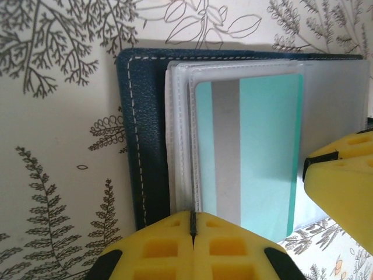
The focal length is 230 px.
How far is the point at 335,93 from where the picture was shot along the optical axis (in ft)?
0.43

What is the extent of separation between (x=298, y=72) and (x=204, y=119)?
5.9 cm

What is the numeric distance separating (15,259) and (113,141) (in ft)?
0.15

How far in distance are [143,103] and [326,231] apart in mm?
173

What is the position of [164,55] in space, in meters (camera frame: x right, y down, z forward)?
(-0.009, -0.030, 0.081)

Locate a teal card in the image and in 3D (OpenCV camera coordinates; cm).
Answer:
(256, 151), at (3.1, 0.5, 10.3)

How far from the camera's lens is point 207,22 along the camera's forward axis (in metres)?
0.09

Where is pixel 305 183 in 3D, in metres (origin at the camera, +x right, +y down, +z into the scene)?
(0.060, 0.022, 0.115)

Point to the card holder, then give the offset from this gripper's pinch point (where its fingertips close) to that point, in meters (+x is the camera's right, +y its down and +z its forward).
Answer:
[137,146], offset (-0.020, -0.032, -0.012)

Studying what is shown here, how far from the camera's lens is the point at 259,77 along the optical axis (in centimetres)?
9.6

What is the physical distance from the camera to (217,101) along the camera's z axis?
88 mm

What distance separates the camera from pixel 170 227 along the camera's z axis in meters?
0.08

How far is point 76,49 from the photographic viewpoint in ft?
0.23

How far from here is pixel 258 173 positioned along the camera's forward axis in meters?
0.11

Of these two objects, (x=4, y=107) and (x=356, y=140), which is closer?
(x=4, y=107)

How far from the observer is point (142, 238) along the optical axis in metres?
0.07

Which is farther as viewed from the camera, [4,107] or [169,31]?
[169,31]

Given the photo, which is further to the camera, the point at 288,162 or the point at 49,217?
the point at 288,162

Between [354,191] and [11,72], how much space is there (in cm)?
12.4
